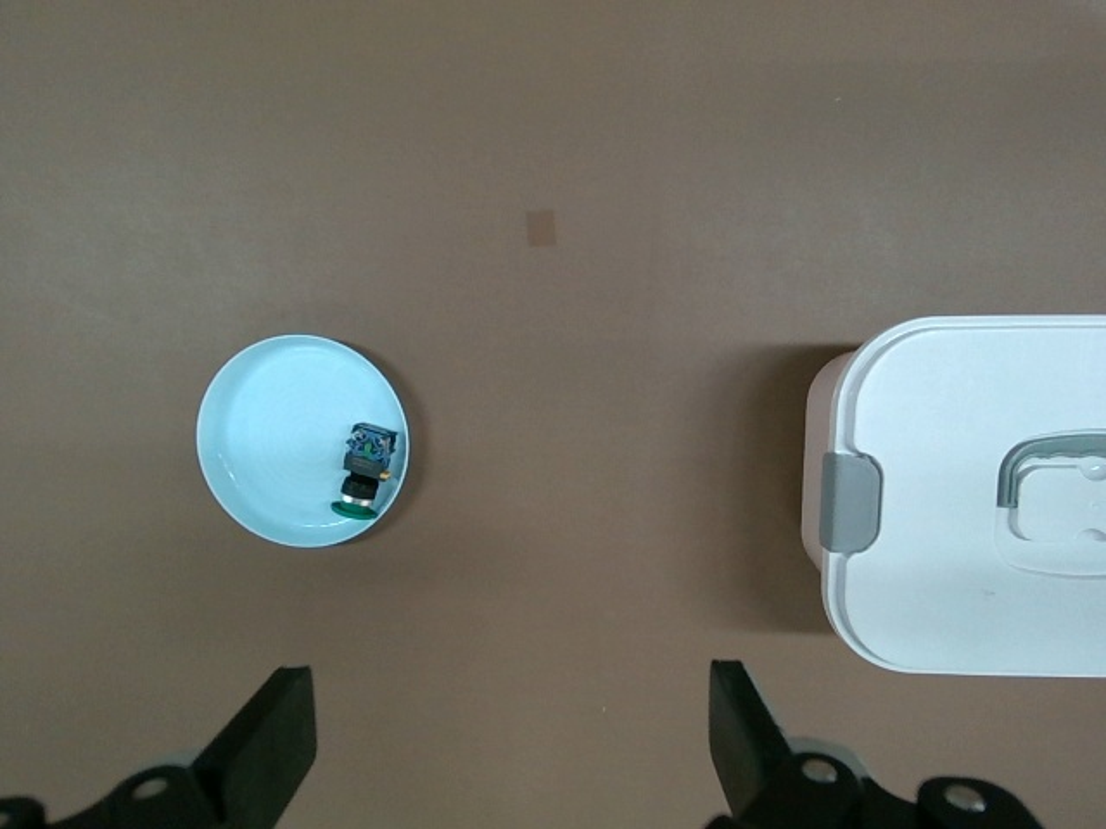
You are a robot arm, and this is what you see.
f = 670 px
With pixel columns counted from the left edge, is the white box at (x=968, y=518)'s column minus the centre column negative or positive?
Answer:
Positive
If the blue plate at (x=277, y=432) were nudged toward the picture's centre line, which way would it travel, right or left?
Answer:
Right
